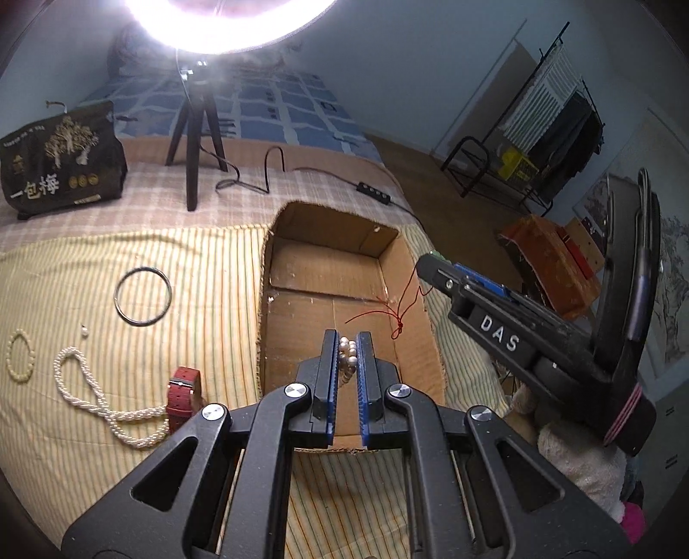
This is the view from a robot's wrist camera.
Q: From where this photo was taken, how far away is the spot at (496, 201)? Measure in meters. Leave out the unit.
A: 2.054
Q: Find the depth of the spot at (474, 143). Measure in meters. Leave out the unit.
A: 1.810
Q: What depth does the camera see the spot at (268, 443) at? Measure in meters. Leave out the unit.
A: 0.056
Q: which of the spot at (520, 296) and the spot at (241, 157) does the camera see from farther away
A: spot at (241, 157)
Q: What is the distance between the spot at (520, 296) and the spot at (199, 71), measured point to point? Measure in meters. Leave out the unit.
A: 0.416
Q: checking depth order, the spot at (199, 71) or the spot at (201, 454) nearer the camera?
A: spot at (201, 454)
